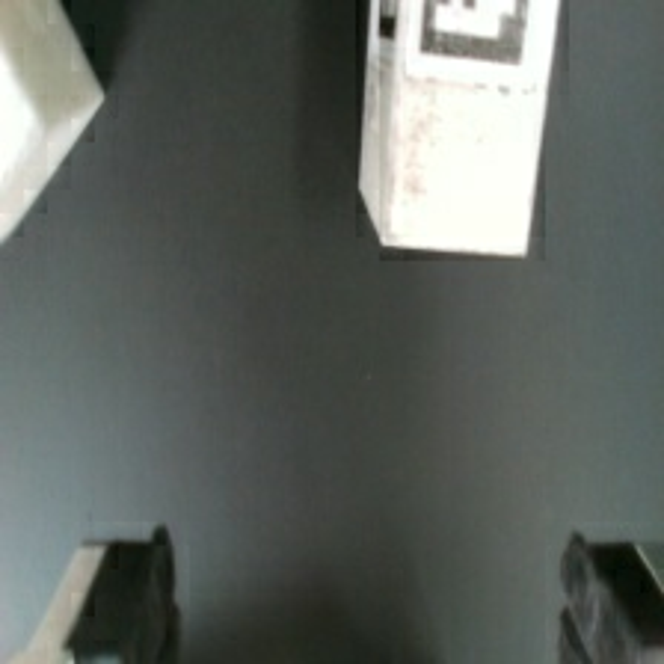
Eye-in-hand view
The z-distance from the camera to pixel (x=137, y=449) is 12.8 cm.
Pixel (x=289, y=475) lies at roughly 13.5 cm from the camera.
The distance from the camera to pixel (x=25, y=336) is 11.8 cm.
